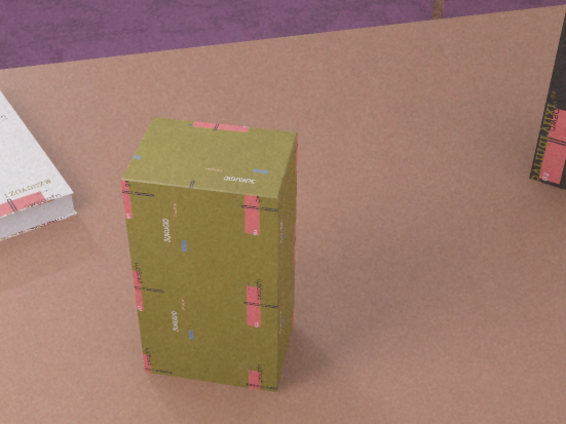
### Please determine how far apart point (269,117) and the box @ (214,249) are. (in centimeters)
35.7 centimetres

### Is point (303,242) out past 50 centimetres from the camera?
yes

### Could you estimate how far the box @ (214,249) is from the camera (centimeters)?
56.6 centimetres

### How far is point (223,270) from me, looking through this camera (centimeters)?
57.5 centimetres

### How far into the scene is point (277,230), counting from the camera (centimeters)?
54.7 centimetres

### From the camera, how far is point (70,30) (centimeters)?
262.8 centimetres

